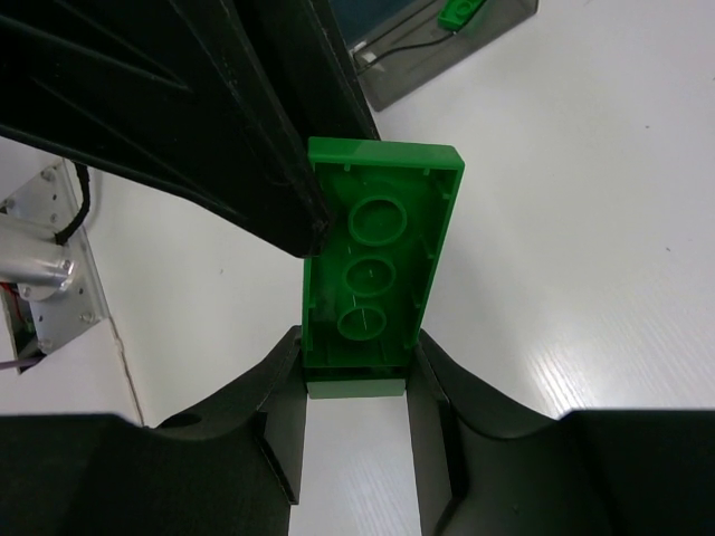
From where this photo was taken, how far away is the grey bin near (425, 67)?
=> ~37.5 cm
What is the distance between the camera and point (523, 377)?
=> ~31.3 cm
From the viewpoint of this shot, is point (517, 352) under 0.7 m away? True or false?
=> true
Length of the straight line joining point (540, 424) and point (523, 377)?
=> ~26.3 cm
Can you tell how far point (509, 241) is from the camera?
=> ~33.1 cm
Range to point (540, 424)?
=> ~7.0 cm
